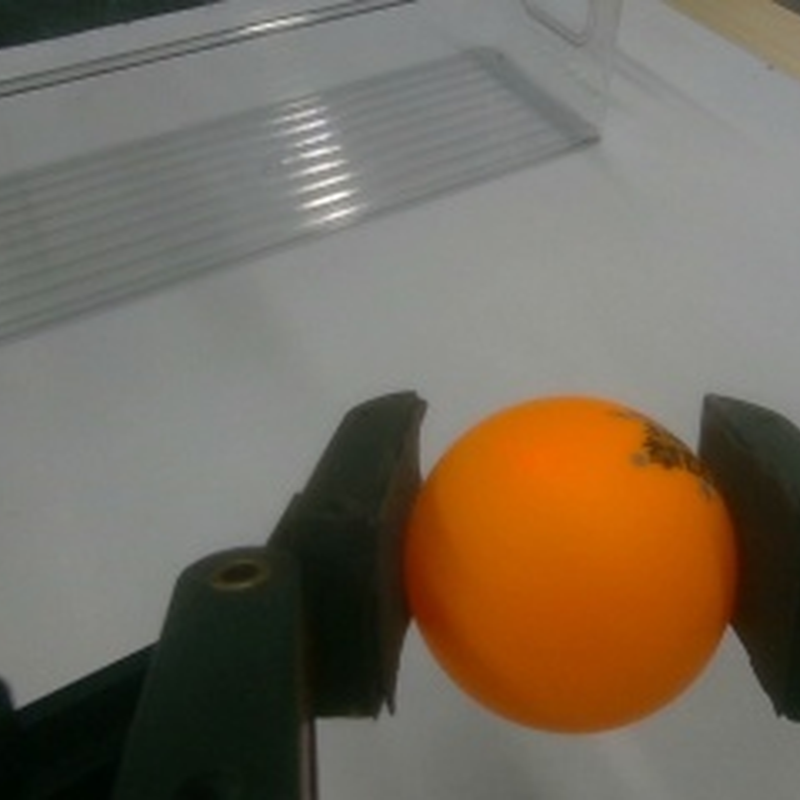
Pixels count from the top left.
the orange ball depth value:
6.4 centimeters
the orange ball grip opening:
3.3 centimeters
